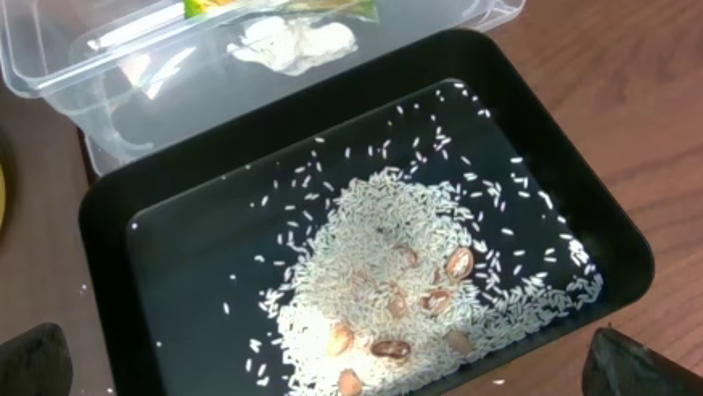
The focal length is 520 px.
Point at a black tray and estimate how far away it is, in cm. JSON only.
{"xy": [166, 261], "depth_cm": 32.0}
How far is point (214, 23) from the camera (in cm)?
28.0
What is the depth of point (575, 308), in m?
0.277
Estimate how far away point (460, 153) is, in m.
0.324
